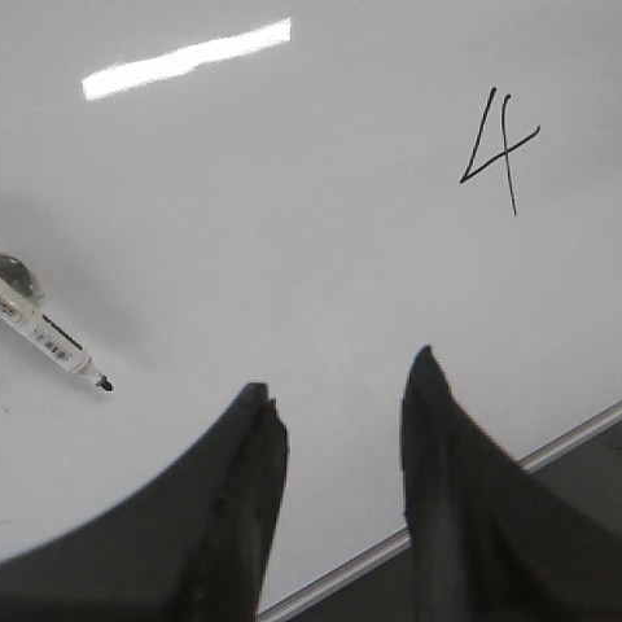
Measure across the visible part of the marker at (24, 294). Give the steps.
Real size: about 2.6 cm
Opposite edges: (4, 320), (35, 280)
Size in the image = sqrt((35 - 4)^2 + (320 - 280)^2) = 51 px
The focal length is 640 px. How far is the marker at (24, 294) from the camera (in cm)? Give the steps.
Distance from the camera = focal length * real size / size in the image = 640 * 2.6 / 51 = 32.6 cm
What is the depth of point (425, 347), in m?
0.458
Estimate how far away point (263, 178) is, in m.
0.382
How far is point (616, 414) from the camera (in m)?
0.558
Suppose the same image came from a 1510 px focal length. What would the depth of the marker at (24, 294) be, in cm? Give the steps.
Distance from the camera = focal length * real size / size in the image = 1510 * 2.6 / 51 = 77.0 cm
